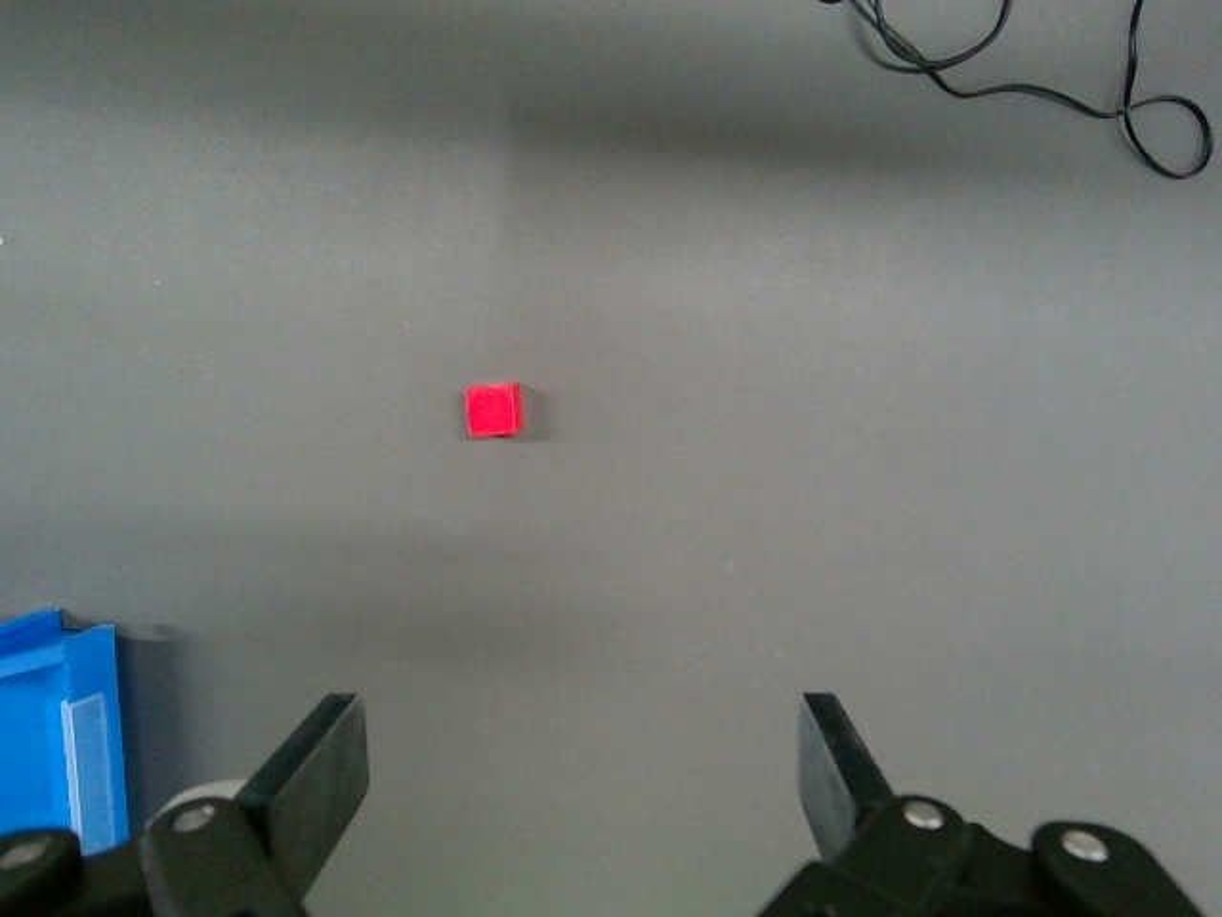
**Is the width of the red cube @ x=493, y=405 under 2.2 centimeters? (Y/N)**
N.

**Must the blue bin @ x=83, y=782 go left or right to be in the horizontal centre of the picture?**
right

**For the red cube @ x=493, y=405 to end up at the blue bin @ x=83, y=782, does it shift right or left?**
left

